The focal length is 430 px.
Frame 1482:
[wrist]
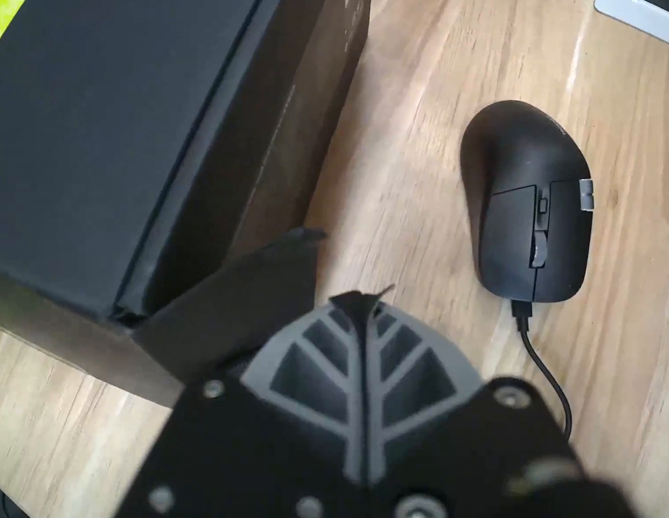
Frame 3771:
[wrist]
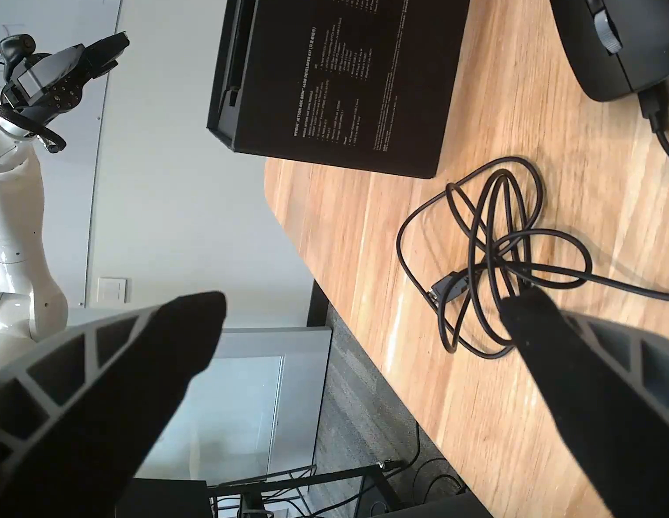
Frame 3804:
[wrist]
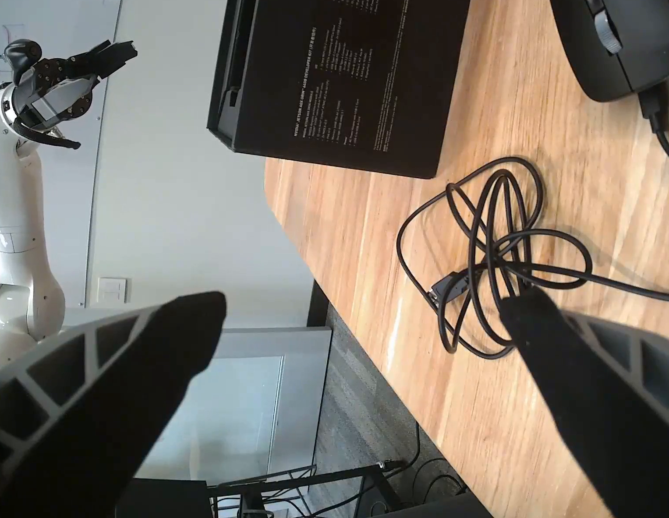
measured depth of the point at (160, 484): 135cm.
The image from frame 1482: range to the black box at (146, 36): 10cm.
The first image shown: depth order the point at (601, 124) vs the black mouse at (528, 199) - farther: The point at (601, 124).
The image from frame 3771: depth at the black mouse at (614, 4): 15cm.
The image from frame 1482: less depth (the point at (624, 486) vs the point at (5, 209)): The point at (5, 209).
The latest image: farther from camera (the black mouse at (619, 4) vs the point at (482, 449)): The point at (482, 449).
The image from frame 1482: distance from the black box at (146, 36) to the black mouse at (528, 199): 19cm.
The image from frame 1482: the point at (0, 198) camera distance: 10cm.
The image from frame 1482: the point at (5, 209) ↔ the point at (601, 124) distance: 32cm.
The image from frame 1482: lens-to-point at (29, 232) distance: 10cm.
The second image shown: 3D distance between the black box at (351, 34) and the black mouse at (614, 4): 16cm.
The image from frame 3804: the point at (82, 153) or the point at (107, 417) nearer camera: The point at (107, 417).
